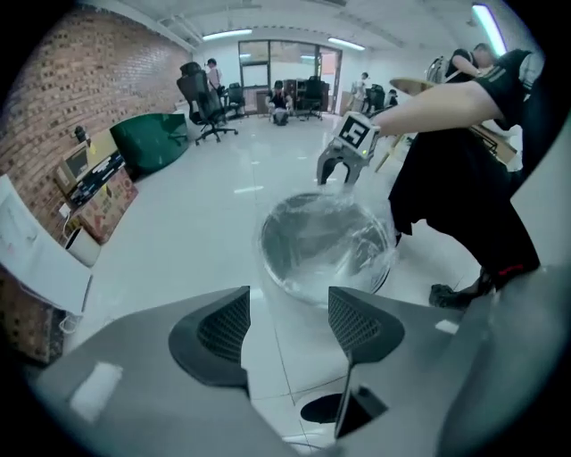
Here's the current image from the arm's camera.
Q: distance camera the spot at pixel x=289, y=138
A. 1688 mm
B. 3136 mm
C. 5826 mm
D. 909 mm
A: A.
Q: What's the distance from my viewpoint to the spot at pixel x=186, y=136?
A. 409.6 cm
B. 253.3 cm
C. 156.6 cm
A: C.
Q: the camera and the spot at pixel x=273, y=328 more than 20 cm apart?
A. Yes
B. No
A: A.
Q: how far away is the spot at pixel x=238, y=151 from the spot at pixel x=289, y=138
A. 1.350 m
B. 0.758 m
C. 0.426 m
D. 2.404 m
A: B.
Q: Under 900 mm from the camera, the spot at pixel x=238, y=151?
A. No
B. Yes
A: A.
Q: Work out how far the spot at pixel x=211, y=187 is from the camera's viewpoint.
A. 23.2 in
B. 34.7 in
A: B.
